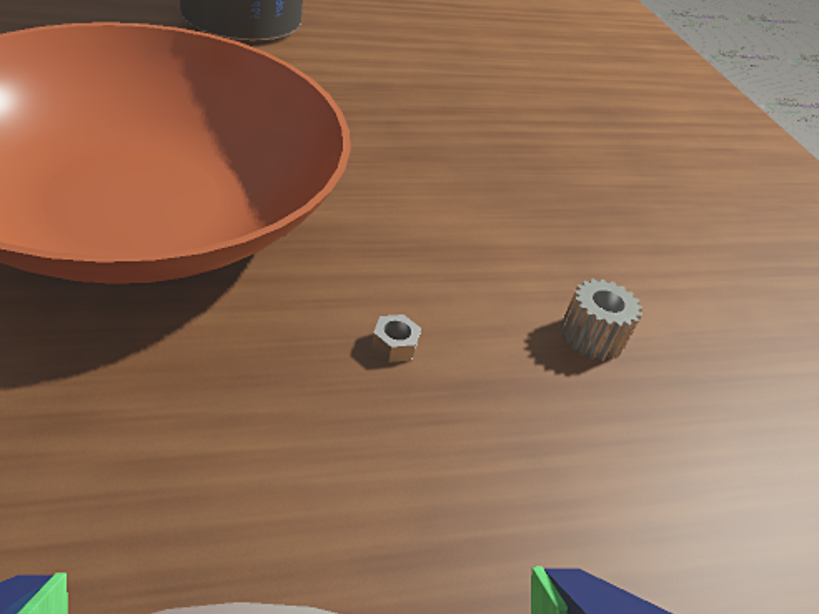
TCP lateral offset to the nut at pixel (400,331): Right: 3.0 centimetres.
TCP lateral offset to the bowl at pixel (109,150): Left: 9.8 centimetres.
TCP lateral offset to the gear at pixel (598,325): Right: 10.4 centimetres.
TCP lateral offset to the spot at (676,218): Right: 17.3 centimetres.
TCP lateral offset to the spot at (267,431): Left: 1.6 centimetres.
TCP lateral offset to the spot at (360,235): Right: 1.6 centimetres.
